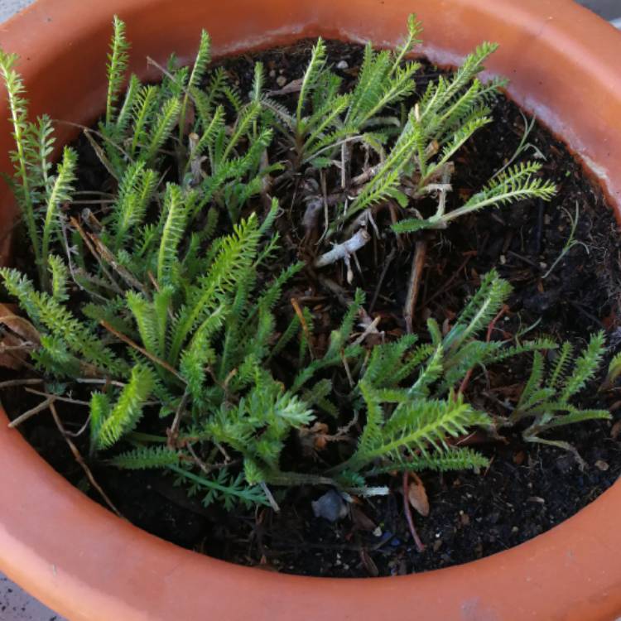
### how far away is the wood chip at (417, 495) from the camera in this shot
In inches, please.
20.3

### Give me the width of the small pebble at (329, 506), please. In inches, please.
0.7

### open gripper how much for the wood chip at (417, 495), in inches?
0.4

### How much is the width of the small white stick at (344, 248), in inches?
0.3

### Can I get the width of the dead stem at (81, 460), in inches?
0.1

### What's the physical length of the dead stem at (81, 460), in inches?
2.4

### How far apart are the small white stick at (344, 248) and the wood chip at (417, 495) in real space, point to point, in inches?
5.3

